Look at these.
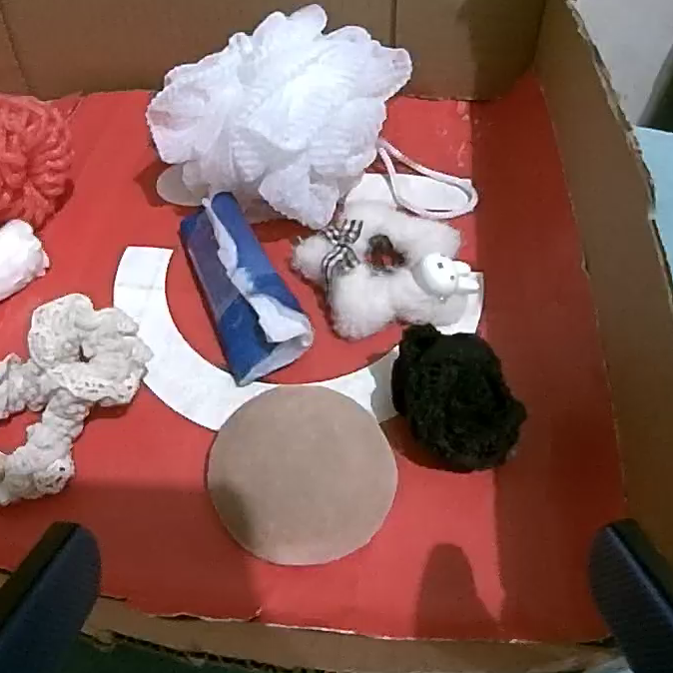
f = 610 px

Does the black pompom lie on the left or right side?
right
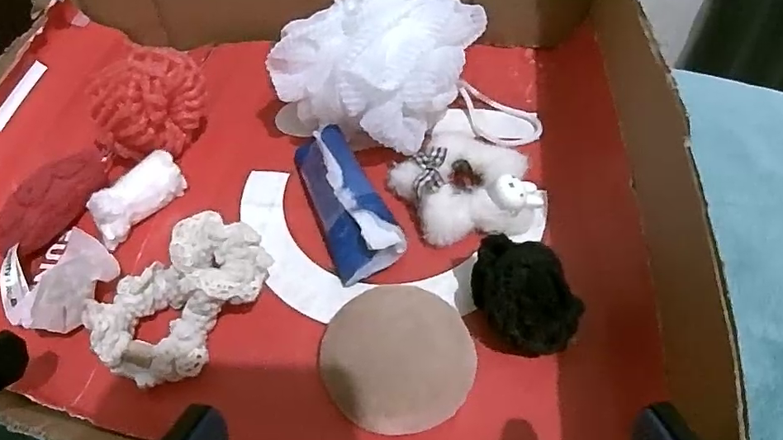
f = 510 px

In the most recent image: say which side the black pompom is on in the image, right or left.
right
